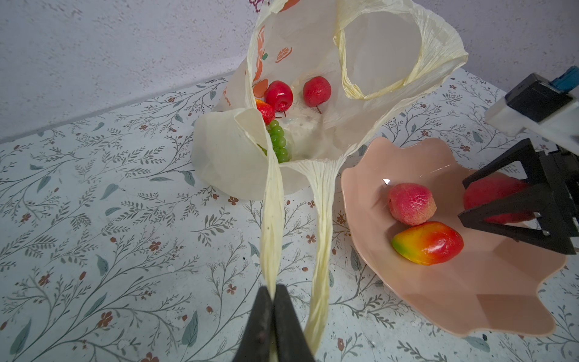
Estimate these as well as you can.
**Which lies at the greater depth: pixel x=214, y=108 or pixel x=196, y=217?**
pixel x=214, y=108

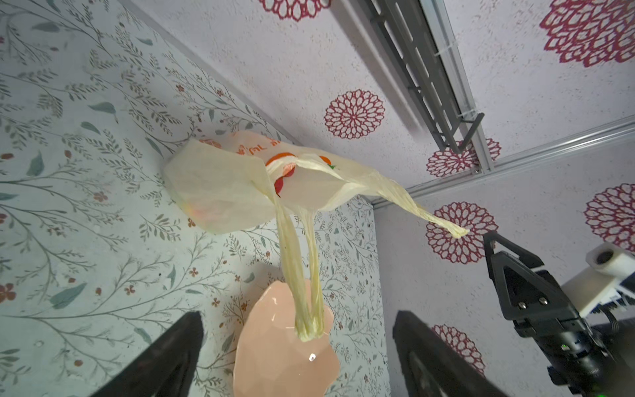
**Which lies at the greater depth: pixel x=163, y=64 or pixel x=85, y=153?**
pixel x=163, y=64

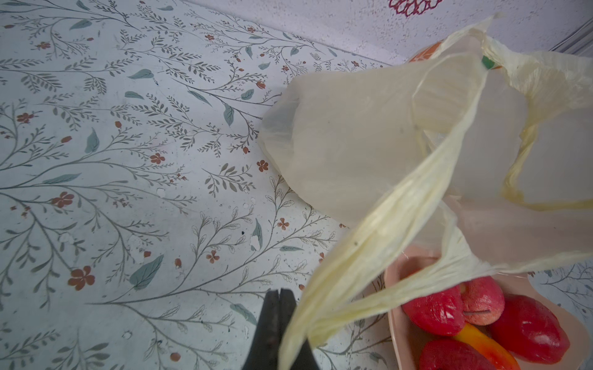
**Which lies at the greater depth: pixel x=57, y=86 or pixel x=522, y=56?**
pixel x=57, y=86

